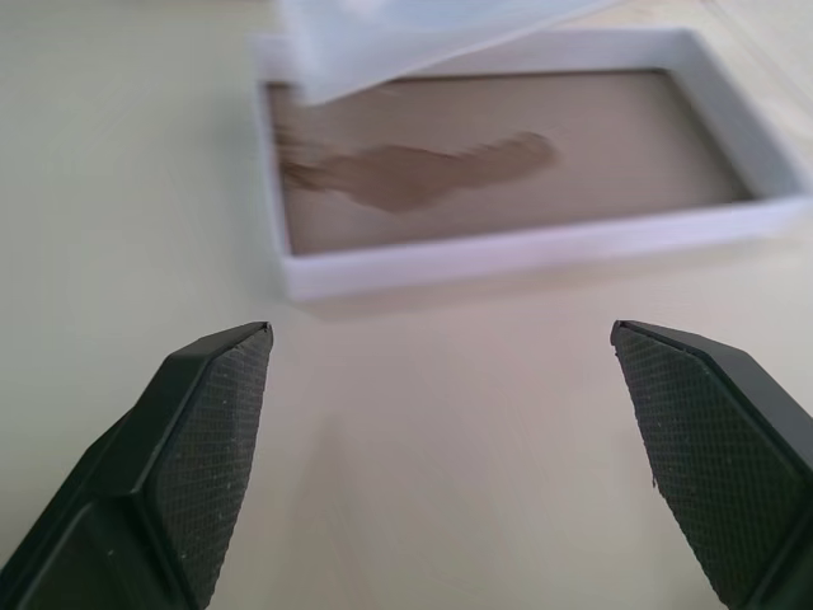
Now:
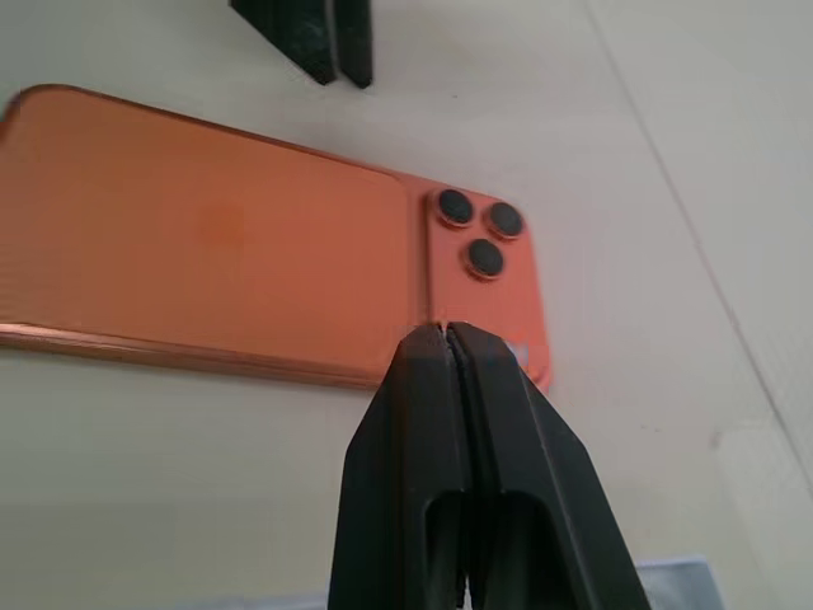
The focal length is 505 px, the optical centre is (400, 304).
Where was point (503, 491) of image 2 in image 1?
on the gripper
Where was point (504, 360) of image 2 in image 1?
on the gripper
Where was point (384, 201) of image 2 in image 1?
out of view
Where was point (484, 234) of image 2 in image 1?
out of view
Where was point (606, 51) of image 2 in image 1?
out of view
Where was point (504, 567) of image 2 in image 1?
on the gripper
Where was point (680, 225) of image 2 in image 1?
out of view
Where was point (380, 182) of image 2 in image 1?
out of view
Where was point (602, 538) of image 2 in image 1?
on the gripper
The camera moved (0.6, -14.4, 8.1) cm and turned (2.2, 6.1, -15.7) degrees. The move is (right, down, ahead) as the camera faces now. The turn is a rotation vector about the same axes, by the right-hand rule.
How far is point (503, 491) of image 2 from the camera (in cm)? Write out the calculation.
Same point in image 1: it moves with the camera, so can't triangulate
Depth by eye ≈ 5.7 cm
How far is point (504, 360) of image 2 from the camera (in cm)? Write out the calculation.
Same point in image 1: it moves with the camera, so can't triangulate
Depth by eye ≈ 7.6 cm
